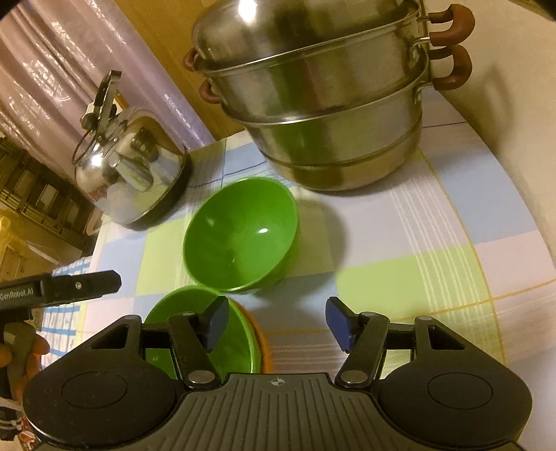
delta depth the point at <467, 115> vs the point at <485, 347> in m? No need to be exact.

0.14 m

What is the Euclidean distance between the point at <467, 115> and the point at <473, 326> in m? No need to be exact.

0.36 m

Is the point at <245, 86> or is the point at <64, 259> the farther one from the camera?

The point at <64, 259>

Estimate the distance between the camera and the point at <283, 20>. Measure in m. No need to be exact.

0.16 m

For this image, determine the depth of the point at <473, 326>. Measure in m. No need to be exact.

0.21 m

